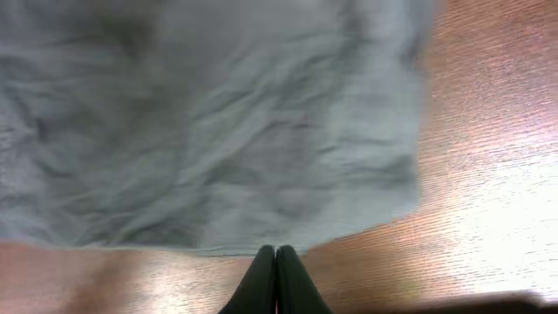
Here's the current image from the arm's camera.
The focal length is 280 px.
How far does the camera sit from the hem near (218, 250)?
[A] 0.27 metres
[B] 0.52 metres
[A] 0.27 metres
Of pixel (463, 65) and pixel (188, 208), which one is farther from the camera?
[A] pixel (188, 208)
[B] pixel (463, 65)
[A] pixel (188, 208)
How far off is pixel (265, 38) from whoever took this picture?
[A] 0.23 metres
[B] 0.40 metres
[A] 0.23 metres
Quick one: depth of pixel (425, 119)?
[A] 0.39 metres
[B] 1.33 metres
[C] 0.72 metres
[D] 0.21 metres
[D] 0.21 metres
How far from the hem near (218, 250) is pixel (265, 38)?
[A] 0.40 metres
[B] 0.20 metres
[B] 0.20 metres
Could you estimate how far pixel (243, 48) is from the camera?
[A] 0.17 metres
[B] 0.12 metres
[C] 0.23 metres
[C] 0.23 metres
Camera-to-pixel (270, 15) range?
[A] 0.22 metres
[B] 0.41 metres
[A] 0.22 metres
